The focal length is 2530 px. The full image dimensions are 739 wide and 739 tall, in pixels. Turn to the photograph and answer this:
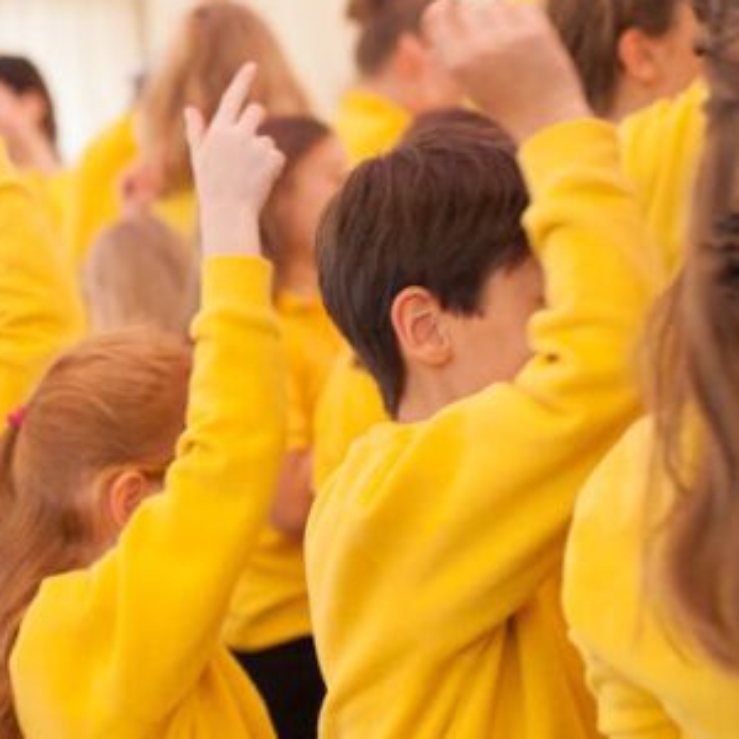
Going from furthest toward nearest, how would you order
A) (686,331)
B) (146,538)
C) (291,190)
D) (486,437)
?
(291,190) > (146,538) > (486,437) > (686,331)

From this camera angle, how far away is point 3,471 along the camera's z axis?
8.75 feet

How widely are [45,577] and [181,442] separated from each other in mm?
248

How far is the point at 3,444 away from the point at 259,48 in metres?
1.64

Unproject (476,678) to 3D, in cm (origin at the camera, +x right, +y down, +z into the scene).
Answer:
(9, 26, 213)

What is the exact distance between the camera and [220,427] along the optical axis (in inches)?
95.2

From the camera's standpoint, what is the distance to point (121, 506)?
104 inches

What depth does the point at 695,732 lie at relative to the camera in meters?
1.63

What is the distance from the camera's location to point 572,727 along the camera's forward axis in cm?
217

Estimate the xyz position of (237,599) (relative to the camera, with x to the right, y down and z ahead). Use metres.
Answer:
(-0.18, 0.31, 3.39)

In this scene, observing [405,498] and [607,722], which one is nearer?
[607,722]

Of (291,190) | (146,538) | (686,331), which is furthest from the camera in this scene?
(291,190)

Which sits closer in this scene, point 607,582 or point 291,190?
point 607,582

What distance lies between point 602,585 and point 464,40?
0.61m

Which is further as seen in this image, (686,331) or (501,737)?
(501,737)

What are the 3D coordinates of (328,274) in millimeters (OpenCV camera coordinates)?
(-37, -86, 2305)

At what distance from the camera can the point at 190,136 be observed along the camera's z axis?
2486mm

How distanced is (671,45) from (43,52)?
7560 mm

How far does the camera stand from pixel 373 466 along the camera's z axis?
2.11m

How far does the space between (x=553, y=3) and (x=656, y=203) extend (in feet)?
1.61

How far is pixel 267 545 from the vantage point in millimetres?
3407

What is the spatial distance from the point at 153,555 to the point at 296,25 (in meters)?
8.16

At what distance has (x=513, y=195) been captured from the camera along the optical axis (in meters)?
2.26
